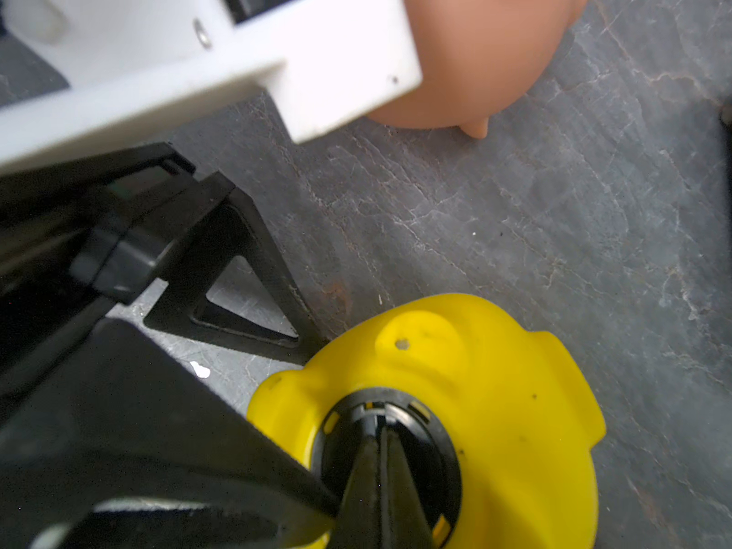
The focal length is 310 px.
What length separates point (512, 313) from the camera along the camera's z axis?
0.191 meters

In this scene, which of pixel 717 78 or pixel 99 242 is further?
pixel 717 78

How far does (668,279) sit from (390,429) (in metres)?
0.235

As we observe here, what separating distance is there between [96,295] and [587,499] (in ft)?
0.468

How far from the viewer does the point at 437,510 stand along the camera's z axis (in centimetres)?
8.8

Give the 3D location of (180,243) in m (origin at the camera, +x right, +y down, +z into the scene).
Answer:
(-0.052, -0.008, 0.089)

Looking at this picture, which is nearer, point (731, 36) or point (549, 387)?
point (549, 387)

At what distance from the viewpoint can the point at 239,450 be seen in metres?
0.062

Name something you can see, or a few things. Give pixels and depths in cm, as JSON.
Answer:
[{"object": "rounded plastic yellow piggy bank", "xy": [508, 380], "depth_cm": 9.1}, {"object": "black round plug", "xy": [428, 427], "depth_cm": 9.0}]

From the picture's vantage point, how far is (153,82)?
0.167 feet

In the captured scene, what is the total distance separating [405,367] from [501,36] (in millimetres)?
112

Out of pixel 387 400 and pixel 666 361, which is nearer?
pixel 387 400

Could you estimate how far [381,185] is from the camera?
0.188 meters

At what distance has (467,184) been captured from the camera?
0.636 ft

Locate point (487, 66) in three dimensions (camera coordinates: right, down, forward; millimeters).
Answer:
(47, -74, 115)

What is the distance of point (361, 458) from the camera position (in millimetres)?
81

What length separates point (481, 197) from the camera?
0.194 meters
